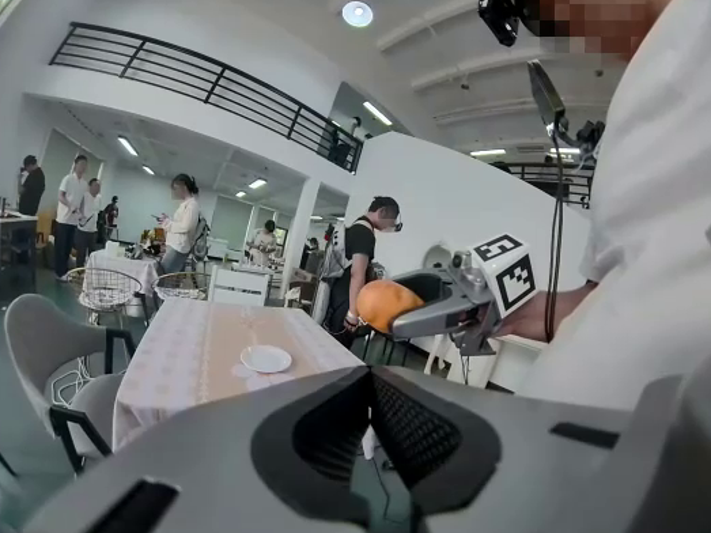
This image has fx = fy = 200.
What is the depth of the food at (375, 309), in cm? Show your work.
True span ≈ 6.5 cm
Edges: (359, 324), (404, 286)
Apparent span = √((404 − 359)² + (324 − 286)²) = 59 px
Distance = focal length × true span ÷ apparent span = 200 × 6.5 ÷ 59 = 22.0 cm
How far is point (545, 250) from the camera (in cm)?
170.9
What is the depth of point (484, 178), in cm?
215.6
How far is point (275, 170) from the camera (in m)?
3.095
